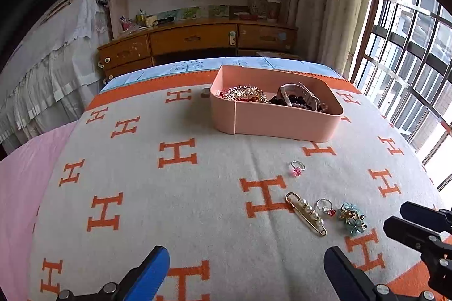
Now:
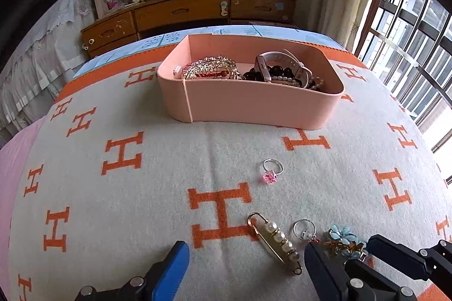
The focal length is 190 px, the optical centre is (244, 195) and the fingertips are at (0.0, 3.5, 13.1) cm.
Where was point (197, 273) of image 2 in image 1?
[251, 236]
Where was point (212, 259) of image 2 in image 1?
[263, 225]
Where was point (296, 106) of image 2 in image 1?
[310, 125]
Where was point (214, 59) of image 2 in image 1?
[246, 88]
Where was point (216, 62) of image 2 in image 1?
[248, 90]
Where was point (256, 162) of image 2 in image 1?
[286, 162]
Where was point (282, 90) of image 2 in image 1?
[300, 112]
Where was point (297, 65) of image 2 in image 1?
[308, 95]
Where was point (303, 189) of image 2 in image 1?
[320, 180]
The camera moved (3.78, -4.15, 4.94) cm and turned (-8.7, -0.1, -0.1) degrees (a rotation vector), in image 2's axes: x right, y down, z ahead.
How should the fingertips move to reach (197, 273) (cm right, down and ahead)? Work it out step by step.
In image 1: (251, 236)
Lens distortion: too large to triangulate
Depth by eye ≈ 11.5 cm
Right of the camera ≈ -3.1 cm
Down from the camera ≈ 5.2 cm
Offset = (right, down, depth) − fingertips = (-3.1, 5.2, 11.5) − (0.0, 3.5, 13.1) = (-3.1, 1.7, -1.6) cm
Is that point where the fingertips would close? maybe
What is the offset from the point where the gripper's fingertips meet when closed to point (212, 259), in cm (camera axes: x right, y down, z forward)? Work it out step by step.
In image 1: (263, 225)
Lens distortion: small
Corrected for the turn = (263, 225) rotated by (8.7, 0.1, 0.1) degrees = (263, 196)
Parallax in y = 196 − 259 = -63 px
Pixels from centre = 196 − 195 = 1 px
Depth = (focal length × move down − pixels from centre × move ahead) ÷ parallax = (190 × (-4.15) − 1 × 4.94) ÷ (-63) = (-788.5 − 4.94) ÷ (-63) = -793.44 ÷ (-63) = 12.6 cm
Right of the camera ≈ -2.2 cm
Down from the camera ≈ 4.5 cm
Offset = (right, down, depth) − fingertips = (-2.2, 4.5, 12.6) − (0.0, 3.5, 13.1) = (-2.2, 1.0, -0.5) cm
Is that point where the fingertips would close? maybe
